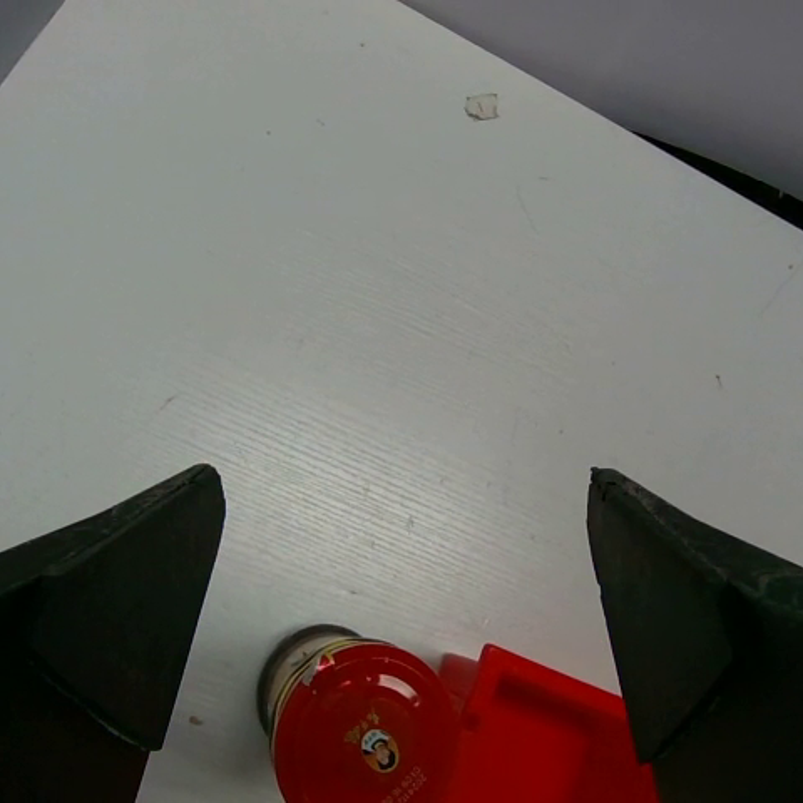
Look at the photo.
The distance from the fingertips to the red-lidded jar @ (358, 720) is 12.2 cm.
The off-center distance of the red tray @ (544, 736) from the gripper centerline is 7.5 cm to the right.
The forward offset of the red tray @ (544, 736) from the gripper's fingertips along the approach axis is 1.1 cm.
